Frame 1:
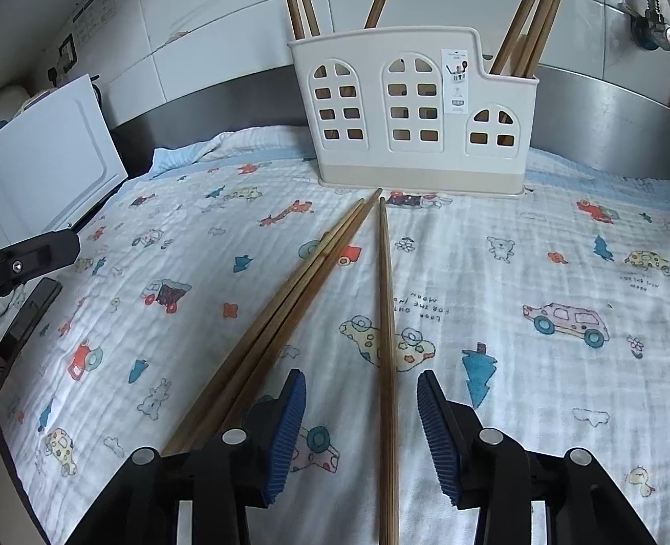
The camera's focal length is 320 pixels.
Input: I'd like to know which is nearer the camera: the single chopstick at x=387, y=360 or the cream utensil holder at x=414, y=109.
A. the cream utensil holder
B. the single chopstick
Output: B
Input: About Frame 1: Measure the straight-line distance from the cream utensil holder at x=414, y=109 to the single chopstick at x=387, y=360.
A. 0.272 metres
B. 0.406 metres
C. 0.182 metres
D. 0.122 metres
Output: C
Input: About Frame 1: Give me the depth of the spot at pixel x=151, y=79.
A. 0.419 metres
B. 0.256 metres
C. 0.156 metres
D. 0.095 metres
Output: A
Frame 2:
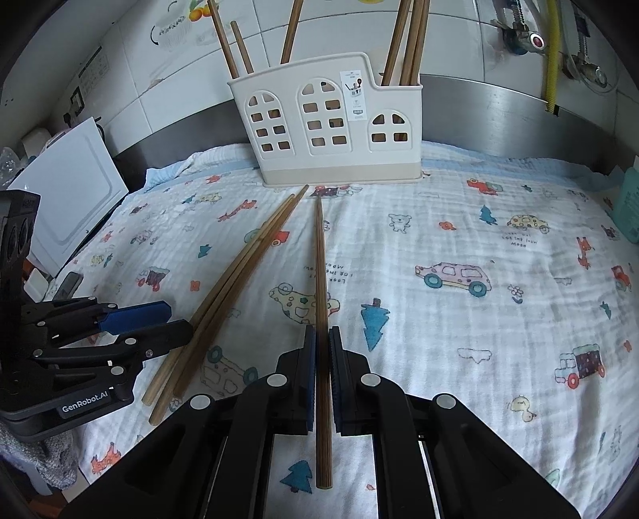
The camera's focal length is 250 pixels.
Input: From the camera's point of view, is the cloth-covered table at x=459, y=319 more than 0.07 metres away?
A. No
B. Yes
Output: B
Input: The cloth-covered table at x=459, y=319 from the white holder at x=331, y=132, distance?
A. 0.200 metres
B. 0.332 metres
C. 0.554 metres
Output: A
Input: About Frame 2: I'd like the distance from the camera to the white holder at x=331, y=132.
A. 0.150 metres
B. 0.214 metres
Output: B
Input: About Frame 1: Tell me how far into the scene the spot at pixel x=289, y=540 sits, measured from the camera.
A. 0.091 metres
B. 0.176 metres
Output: A
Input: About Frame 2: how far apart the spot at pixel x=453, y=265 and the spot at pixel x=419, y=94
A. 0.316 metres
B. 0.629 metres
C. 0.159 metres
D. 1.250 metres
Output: C
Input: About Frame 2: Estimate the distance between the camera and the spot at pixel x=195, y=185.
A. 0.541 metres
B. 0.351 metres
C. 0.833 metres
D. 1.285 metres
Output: B
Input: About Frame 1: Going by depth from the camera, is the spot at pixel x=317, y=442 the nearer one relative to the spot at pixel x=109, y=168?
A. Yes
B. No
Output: A
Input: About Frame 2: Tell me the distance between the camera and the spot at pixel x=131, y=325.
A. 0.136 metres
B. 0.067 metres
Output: A
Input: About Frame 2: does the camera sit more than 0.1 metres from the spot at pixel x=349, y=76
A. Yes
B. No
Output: A
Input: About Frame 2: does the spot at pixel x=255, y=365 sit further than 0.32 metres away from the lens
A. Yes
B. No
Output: B
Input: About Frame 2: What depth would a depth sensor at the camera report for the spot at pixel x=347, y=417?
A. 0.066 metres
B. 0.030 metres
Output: A
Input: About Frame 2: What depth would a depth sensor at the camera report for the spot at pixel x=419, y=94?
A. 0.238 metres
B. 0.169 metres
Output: B
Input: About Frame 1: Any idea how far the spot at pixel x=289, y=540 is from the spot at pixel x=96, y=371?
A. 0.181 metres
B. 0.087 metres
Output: A
